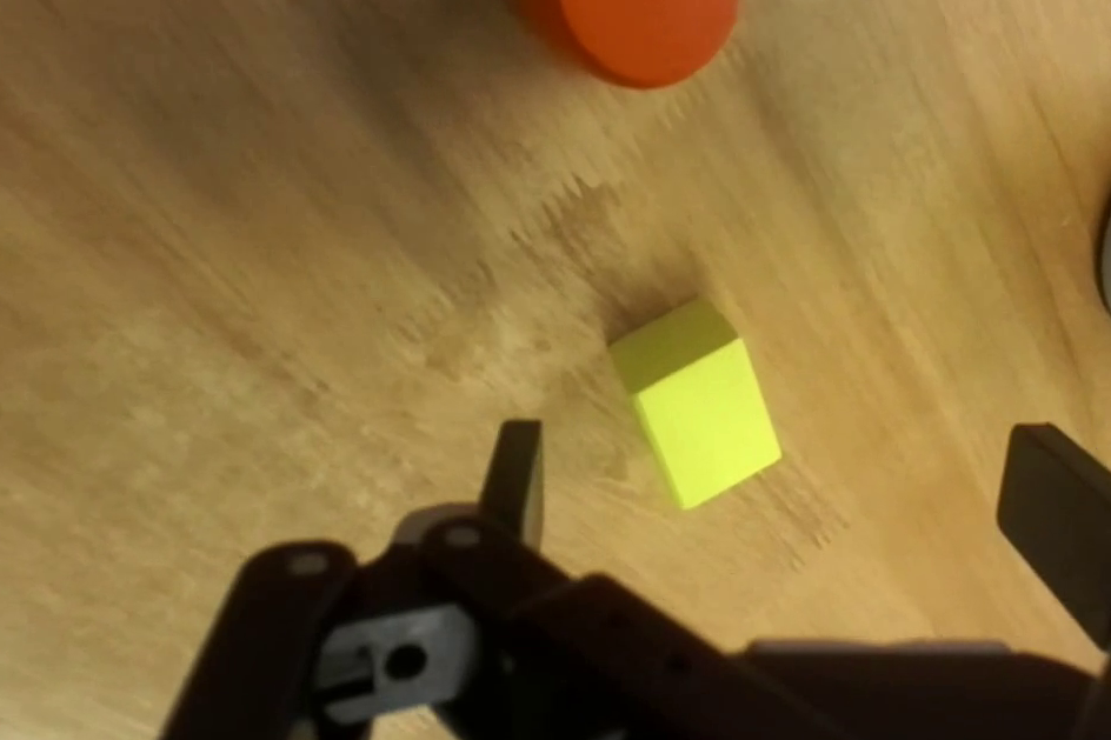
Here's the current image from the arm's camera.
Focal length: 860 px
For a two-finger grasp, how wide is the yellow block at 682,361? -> roughly 2.8cm
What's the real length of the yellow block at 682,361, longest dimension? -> roughly 4.3cm
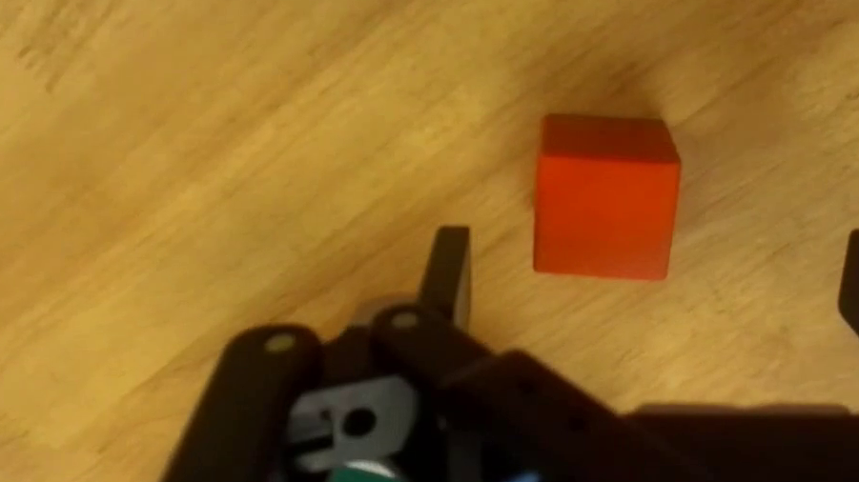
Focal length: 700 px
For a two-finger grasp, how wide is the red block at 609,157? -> roughly 3.2cm
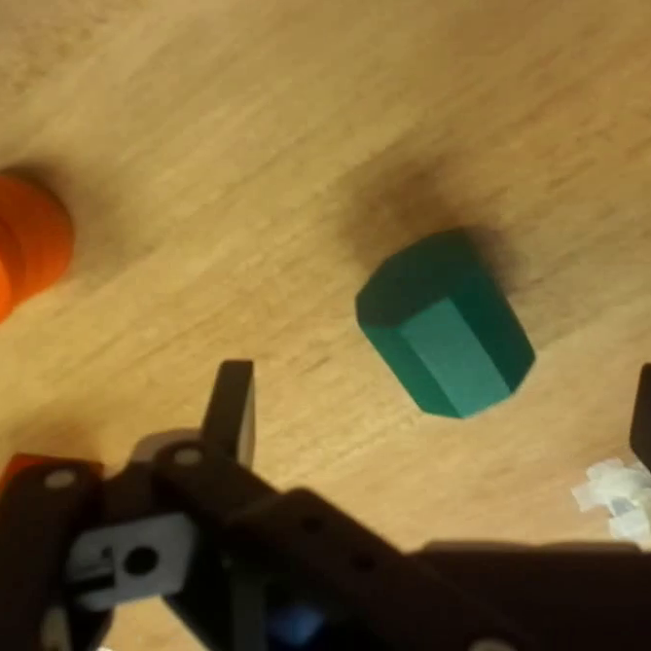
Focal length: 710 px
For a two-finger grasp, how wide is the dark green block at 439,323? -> roughly 3.7cm
